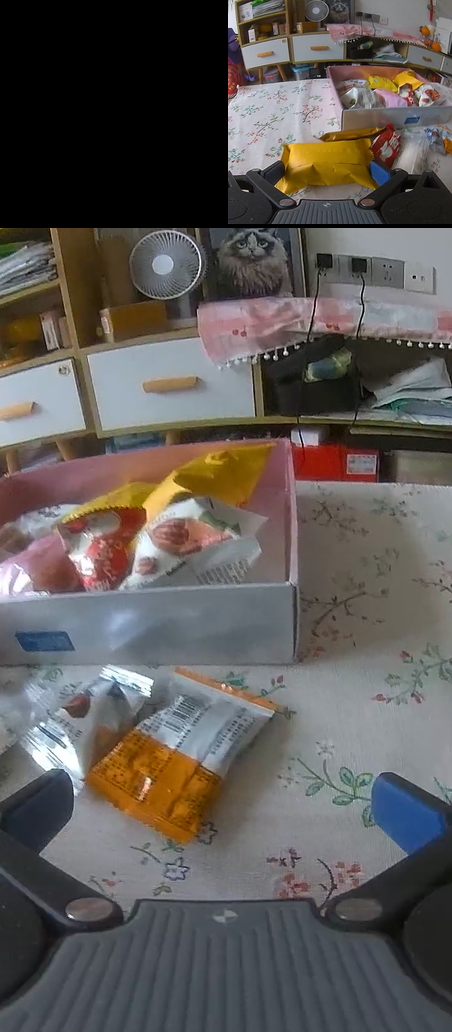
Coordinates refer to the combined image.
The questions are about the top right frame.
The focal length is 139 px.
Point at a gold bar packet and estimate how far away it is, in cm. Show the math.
Location: (351, 134)
Edge pixels: (320, 138), (381, 131)
Apparent size = sqrt((381 - 320)^2 + (138 - 131)^2) = 61 px
Physical size: about 8.0 cm
Distance = focal length * physical size / apparent size = 139 * 8.0 / 61 = 18.2 cm
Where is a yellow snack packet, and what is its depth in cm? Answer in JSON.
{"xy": [329, 160], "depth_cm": 13.4}
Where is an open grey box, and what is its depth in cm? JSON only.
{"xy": [398, 116], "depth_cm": 19.3}
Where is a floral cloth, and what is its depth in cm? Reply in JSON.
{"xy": [262, 115], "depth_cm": 25.3}
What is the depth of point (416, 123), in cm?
20.8
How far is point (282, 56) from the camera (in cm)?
84.1
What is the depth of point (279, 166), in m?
0.12
